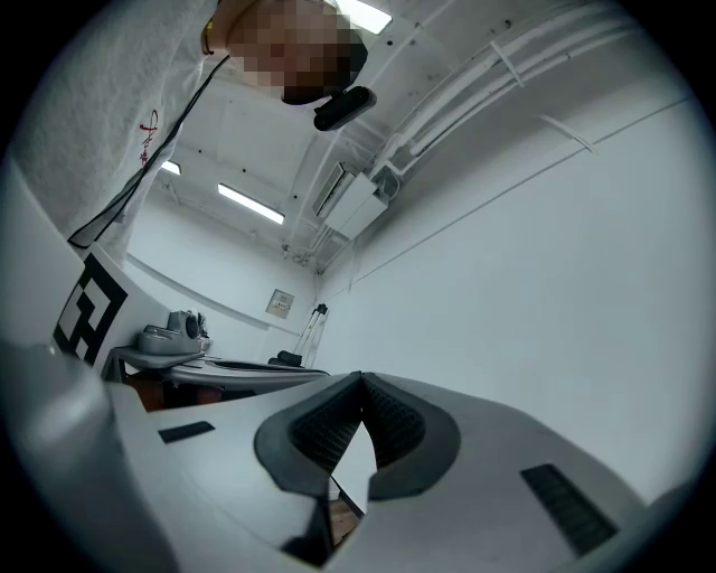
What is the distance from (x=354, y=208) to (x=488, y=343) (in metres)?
2.108

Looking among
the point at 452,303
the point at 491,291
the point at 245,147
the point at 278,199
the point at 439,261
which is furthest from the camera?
the point at 278,199

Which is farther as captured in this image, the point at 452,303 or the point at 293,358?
the point at 293,358

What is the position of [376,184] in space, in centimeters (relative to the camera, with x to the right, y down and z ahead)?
(19.4, -122.8, 185.7)

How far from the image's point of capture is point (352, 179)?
72.40 inches

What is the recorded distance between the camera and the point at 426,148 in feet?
4.056

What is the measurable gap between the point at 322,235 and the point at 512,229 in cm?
303.9

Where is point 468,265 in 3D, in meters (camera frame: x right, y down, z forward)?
(0.669, -0.123, 0.941)

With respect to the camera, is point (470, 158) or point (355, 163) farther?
point (355, 163)

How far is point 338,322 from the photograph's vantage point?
230.9 cm

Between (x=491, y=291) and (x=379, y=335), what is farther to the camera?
(x=379, y=335)

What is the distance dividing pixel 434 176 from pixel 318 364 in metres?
2.909

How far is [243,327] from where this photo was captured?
3214 millimetres

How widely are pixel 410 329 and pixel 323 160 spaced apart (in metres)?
2.037

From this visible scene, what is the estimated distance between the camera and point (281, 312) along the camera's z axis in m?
3.687

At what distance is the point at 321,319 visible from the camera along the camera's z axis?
299.1cm

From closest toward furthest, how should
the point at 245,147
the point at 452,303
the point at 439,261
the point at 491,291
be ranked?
the point at 491,291 < the point at 452,303 < the point at 439,261 < the point at 245,147

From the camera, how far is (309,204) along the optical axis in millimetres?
2769

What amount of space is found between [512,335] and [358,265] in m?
2.138

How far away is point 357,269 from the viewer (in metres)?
2.521

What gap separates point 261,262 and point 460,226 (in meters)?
4.115

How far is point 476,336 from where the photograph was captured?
28.86 inches

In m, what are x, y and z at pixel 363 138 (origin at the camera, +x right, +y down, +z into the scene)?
(0.034, -1.880, 1.748)
